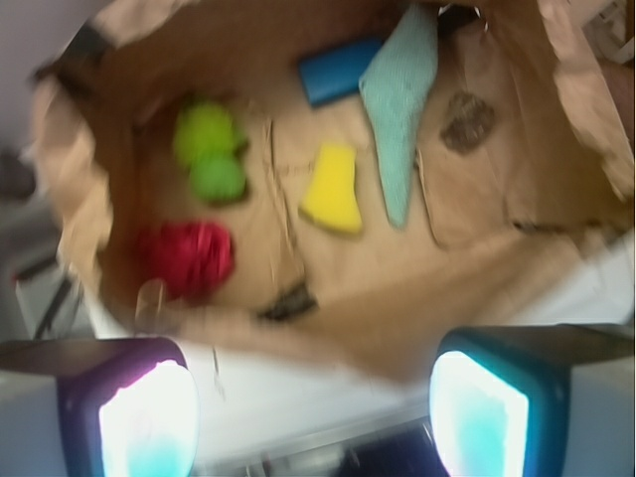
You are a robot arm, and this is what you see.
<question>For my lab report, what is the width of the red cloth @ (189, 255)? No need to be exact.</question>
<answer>Looks like 6 cm.</answer>
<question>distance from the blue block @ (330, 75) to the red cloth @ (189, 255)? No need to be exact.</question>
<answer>Close to 16 cm.</answer>
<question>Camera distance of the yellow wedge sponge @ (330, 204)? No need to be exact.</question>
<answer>23 cm or so.</answer>
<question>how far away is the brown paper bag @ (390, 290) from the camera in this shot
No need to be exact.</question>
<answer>Looks like 25 cm.</answer>
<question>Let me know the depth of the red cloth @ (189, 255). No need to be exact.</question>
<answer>Roughly 22 cm from the viewpoint.</answer>
